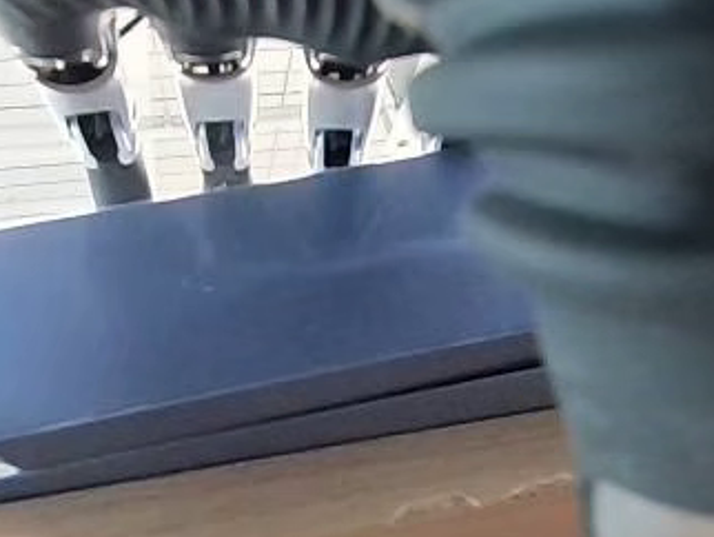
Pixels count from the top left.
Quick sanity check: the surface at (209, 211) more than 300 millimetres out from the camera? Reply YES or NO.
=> NO
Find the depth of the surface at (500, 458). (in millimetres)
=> 182 millimetres
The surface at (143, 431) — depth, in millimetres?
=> 142 millimetres
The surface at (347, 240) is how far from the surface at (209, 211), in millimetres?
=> 32 millimetres
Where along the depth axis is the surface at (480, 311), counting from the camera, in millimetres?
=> 156 millimetres
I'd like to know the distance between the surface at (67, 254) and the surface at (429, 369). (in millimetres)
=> 84 millimetres
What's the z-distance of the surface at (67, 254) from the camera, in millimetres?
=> 151 millimetres
